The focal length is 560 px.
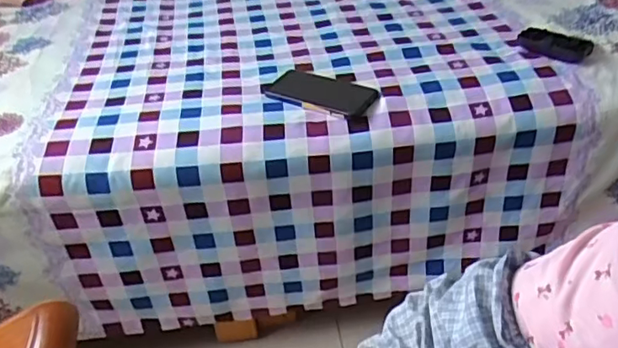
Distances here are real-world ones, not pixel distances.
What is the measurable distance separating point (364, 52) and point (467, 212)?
313 millimetres

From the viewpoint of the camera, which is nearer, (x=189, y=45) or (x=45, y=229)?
(x=45, y=229)

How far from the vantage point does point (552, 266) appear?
34.2cm

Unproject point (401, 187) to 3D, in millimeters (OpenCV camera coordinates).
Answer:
(136, 20, 828)

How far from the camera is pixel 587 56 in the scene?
0.853 meters

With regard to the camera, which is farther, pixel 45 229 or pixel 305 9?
pixel 305 9

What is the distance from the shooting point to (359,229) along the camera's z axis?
2.832ft

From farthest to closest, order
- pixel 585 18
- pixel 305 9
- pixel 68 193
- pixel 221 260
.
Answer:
pixel 305 9
pixel 585 18
pixel 221 260
pixel 68 193

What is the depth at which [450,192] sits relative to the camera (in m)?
0.846

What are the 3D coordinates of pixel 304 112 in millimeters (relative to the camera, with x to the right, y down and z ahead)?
(-7, -88, 810)

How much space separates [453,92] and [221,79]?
14.38 inches

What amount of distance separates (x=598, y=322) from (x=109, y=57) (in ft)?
2.983

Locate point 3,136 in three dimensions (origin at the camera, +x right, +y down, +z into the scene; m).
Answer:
(-0.432, -0.052, 0.810)

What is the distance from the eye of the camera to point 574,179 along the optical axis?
0.845 meters

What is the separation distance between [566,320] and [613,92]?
60.5 centimetres

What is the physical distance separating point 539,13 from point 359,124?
0.459m

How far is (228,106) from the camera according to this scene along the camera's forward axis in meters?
0.837

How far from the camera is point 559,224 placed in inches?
34.76

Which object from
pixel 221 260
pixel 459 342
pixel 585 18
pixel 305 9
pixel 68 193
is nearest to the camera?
pixel 459 342

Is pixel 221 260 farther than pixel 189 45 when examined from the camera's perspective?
No

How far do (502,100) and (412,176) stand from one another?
6.71 inches

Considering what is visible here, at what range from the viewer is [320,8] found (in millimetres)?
1112

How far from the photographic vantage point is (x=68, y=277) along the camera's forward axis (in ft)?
2.772
